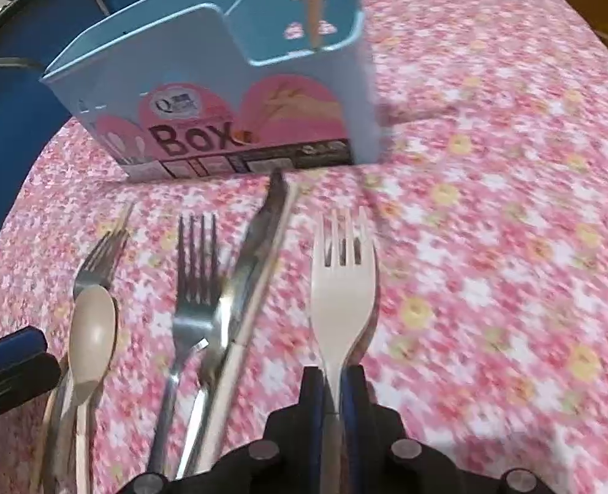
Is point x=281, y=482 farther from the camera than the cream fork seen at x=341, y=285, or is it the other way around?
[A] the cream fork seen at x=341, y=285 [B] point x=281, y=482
[A] the cream fork seen at x=341, y=285
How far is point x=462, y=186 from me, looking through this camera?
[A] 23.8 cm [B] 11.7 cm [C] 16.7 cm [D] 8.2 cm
[C] 16.7 cm
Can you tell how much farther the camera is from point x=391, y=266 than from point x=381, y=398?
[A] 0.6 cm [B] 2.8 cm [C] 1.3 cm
[B] 2.8 cm
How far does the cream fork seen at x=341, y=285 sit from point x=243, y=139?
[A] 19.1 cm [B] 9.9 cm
[B] 9.9 cm
